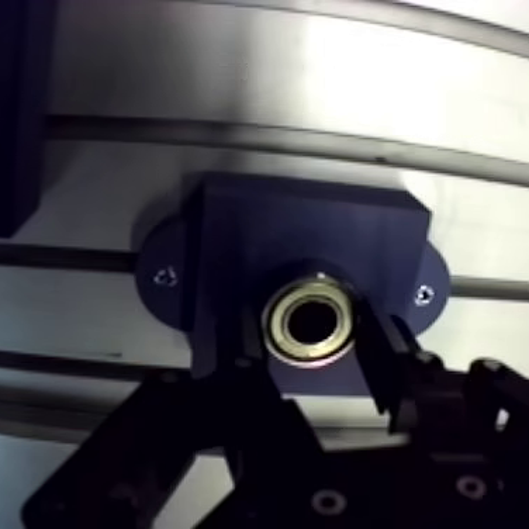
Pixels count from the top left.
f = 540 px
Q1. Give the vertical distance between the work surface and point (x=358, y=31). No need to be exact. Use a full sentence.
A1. Measured up from the work surface, point (x=358, y=31) is at 0 cm.

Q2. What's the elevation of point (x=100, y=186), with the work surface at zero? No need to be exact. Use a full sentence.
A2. Relative to the work surface, the height of point (x=100, y=186) is 0 cm.

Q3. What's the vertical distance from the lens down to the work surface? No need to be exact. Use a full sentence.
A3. The camera is 18 cm above the work surface.

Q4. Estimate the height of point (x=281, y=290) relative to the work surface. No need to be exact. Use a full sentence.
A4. Measured up from the work surface, point (x=281, y=290) is at 3 cm.

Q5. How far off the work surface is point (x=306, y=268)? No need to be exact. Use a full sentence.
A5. Measured up from the work surface, point (x=306, y=268) is at 3 cm.

